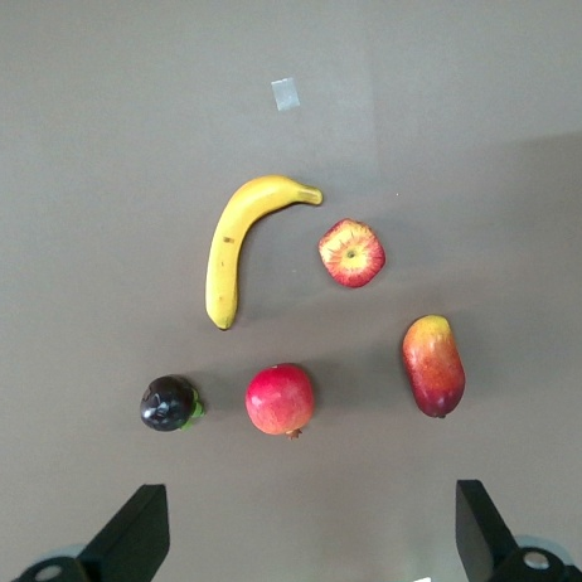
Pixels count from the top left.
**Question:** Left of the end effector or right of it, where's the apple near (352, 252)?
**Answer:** right

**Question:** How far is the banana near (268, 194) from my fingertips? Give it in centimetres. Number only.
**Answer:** 40.0

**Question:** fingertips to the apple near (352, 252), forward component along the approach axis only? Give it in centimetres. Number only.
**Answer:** 34.5

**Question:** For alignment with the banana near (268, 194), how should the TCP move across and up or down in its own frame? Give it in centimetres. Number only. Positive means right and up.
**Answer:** [-7.2, 15.0]

